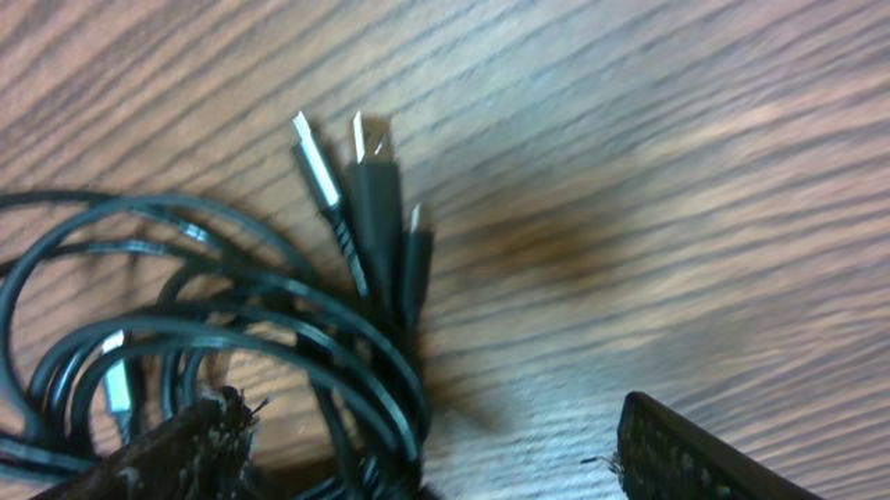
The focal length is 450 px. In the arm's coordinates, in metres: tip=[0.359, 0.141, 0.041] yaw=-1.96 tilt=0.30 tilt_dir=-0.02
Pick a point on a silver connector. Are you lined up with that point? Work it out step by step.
Silver connector: pixel (371, 139)
Where the gripper would land: (459, 336)
Error right in the image ≈ -0.027 m
Error up in the image ≈ 0.060 m
Image right, in the arm's axes = (cos(yaw), sin(yaw)) = (cos(-1.96), sin(-1.96)) = (-0.379, -0.925)
Image up, in the arm's axes = (-sin(yaw), cos(yaw)) = (0.925, -0.379)
Move = error right × image right + error up × image up = -0.027 × (-0.379, -0.925) + 0.060 × (0.925, -0.379) = (0.066, 0.002) m
Target = tip + move = (0.359, 0.141) + (0.066, 0.002) = (0.425, 0.143) m
Distance to move = √(0.066² + 0.002²) = 0.066 m
Lined up (within 0.02 m)? 0.066 ≥ 0.02, so no
